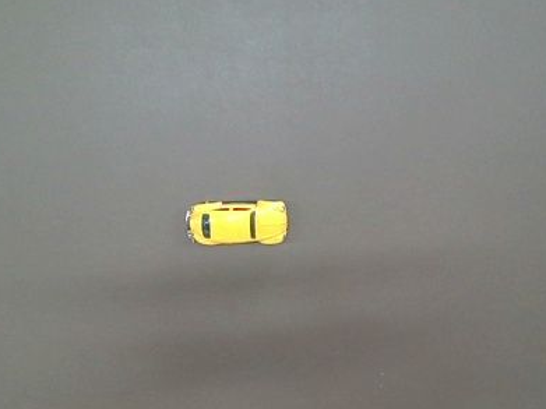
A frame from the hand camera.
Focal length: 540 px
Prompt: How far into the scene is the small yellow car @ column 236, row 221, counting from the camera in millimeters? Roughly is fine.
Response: 574 mm

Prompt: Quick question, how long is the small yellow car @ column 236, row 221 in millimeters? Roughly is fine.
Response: 109 mm

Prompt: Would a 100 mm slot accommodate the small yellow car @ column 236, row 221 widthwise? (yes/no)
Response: yes

